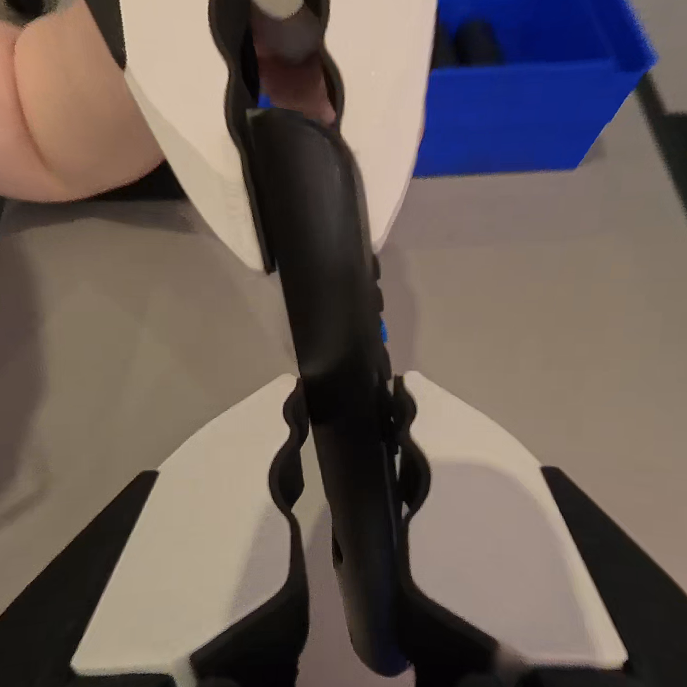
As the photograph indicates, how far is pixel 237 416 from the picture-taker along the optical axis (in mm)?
109

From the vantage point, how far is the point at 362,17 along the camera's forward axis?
122 millimetres

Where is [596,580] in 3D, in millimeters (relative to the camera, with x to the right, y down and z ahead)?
(37, 35, 69)

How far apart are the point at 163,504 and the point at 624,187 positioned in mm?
509

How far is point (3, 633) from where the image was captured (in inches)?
2.49

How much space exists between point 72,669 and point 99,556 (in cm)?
1.8

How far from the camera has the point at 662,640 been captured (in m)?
0.060

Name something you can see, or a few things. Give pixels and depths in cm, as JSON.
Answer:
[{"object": "remote", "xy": [327, 262], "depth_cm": 11.0}]

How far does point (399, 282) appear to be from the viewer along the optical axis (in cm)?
41.2

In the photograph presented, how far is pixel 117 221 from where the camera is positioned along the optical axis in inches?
17.07

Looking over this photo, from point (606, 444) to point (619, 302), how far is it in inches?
4.95

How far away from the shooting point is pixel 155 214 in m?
0.439

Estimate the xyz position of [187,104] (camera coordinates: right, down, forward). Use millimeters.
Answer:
(-35, -51, 124)

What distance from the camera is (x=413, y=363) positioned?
1.230 feet
